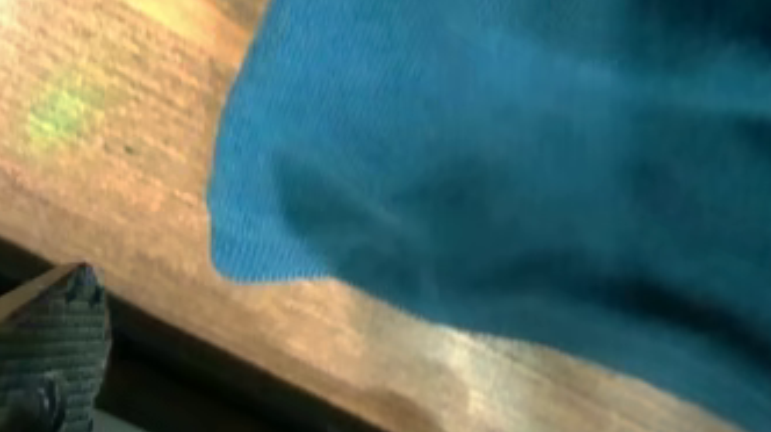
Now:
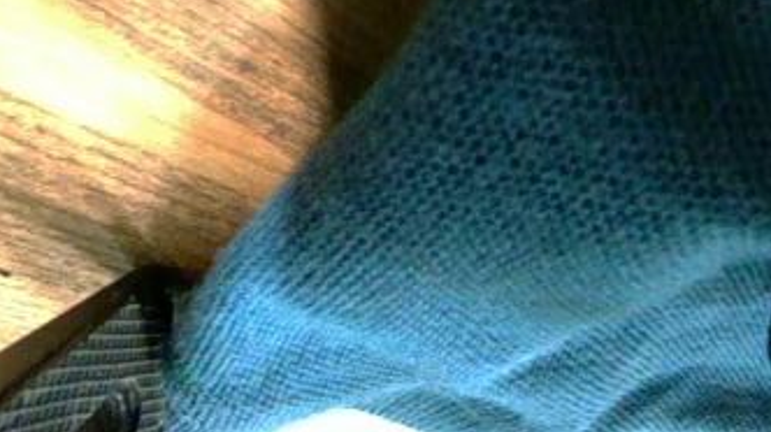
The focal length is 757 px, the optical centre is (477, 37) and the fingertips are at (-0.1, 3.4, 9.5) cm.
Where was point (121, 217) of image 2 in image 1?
[194, 104]
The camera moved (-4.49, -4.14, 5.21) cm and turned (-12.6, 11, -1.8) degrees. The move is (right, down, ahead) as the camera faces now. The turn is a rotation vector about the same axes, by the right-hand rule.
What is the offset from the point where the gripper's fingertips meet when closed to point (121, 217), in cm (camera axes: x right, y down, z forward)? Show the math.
Same point in image 1: (194, 104)
Lens distortion: small
Corrected for the turn = (194, 104) rotated by (12.6, -11, 1.8) degrees = (11, -78)
Parallax in y = -78 - 217 = -295 px
Pixels from centre = -78 - 37 = -115 px
Depth = (focal length × move down - pixels from centre × move ahead) / parallax = (757 × (-4.14) - (-115) × 5.21) / (-295) = (-3133.98 - (-599.15)) / (-295) = -2534.83 / (-295) = 8.6 cm
Right of the camera = (x - centre x) × depth / focal length = (121 - 477) × 8.6 / 757 = -4.0 cm
Down from the camera = (y - centre y) × depth / focal length = (217 - 37) × 8.6 / 757 = 2.0 cm
Offset = (right, down, depth) - fingertips = (-4.0, 2.0, 8.6) - (-0.1, 3.4, 9.5) = (-3.9, -1.4, -0.9) cm
Would closing now pinch that exact spot? maybe
